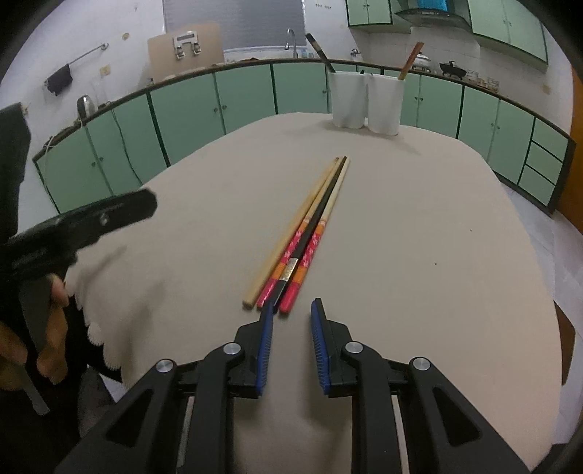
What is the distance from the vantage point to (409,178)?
0.797ft

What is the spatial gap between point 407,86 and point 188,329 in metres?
2.585

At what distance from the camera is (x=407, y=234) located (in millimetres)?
171

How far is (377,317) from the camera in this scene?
0.402 feet

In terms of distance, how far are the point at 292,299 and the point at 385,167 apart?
8.87 inches

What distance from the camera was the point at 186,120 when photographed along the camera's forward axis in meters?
1.163

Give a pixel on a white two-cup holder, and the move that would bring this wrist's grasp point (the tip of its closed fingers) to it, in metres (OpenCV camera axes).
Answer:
(366,104), offset (0.149, -0.323, 0.231)

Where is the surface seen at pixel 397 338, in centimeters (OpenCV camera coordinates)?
(6.1, 5.2, 11.1)

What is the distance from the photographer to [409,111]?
5.864 ft

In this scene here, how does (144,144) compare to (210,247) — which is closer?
(210,247)

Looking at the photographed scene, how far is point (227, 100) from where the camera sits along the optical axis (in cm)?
123.6

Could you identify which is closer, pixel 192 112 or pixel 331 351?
pixel 331 351

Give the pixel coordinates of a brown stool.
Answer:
[567, 335]

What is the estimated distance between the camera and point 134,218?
0.353 ft

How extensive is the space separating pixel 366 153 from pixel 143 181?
1.452 meters

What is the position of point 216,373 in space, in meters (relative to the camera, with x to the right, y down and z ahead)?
(-0.025, 0.042, 0.064)

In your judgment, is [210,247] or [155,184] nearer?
[210,247]

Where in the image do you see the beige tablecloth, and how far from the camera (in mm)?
(419, 237), 167 mm

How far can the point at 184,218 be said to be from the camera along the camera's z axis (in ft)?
0.711

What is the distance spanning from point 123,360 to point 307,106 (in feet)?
6.362
